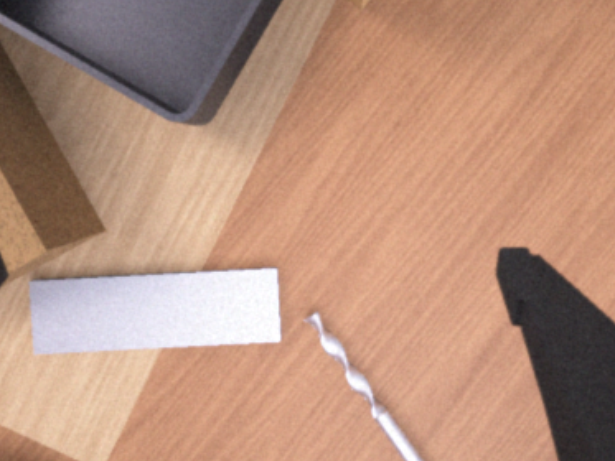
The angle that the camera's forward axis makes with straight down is 8 deg.
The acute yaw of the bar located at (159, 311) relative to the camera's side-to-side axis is 3 deg.
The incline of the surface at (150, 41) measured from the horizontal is 0 deg.
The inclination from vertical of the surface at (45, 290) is 90 deg.
